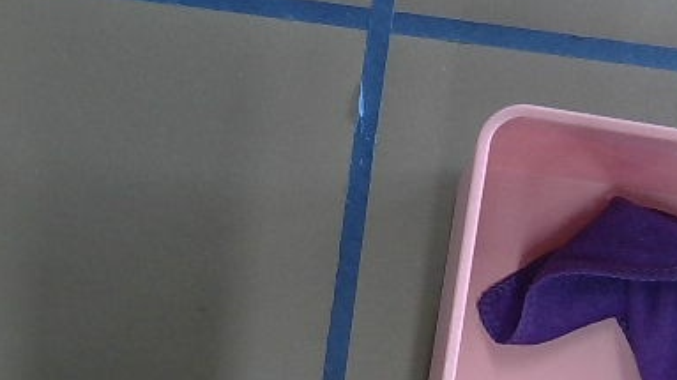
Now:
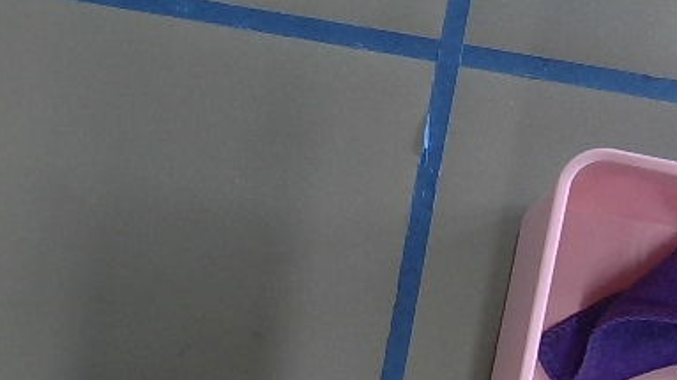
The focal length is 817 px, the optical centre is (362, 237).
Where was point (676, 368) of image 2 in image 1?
[613, 321]
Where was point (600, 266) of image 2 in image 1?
[535, 224]
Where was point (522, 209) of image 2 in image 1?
[458, 172]
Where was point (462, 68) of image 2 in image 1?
[393, 35]
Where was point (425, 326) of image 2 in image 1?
[368, 292]
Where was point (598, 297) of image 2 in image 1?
[535, 255]
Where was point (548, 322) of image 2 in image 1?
[487, 282]
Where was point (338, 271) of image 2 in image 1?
[280, 242]
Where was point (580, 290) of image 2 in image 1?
[518, 249]
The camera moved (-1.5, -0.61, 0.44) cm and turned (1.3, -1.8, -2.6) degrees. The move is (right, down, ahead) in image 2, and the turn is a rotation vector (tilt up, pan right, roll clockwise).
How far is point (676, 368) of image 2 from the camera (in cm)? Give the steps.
In image 1: (613, 321)
Lens distortion: small
Without the rotation = (613, 321) rotated by (-1.3, 1.8, 2.6) degrees = (638, 353)
Disparity in x = 638 - 676 = -38 px
Pixels from centre = 638 - 362 = 276 px
Depth = (focal length · move right - pixels from centre · move ahead) / disparity = (817 · (-1.5) - 276 · 0.44) / (-38) = (-1225.5 - 121.44) / (-38) = -1346.94 / (-38) = 35.4 cm
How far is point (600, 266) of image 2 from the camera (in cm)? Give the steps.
In image 1: (535, 224)
Lens distortion: small
Without the rotation = (535, 224) rotated by (-1.3, 1.8, 2.6) degrees = (562, 251)
Disparity in x = 562 - 600 = -38 px
Pixels from centre = 562 - 362 = 200 px
Depth = (focal length · move right - pixels from centre · move ahead) / disparity = (817 · (-1.5) - 200 · 0.44) / (-38) = (-1225.5 - 88) / (-38) = -1313.5 / (-38) = 34.6 cm
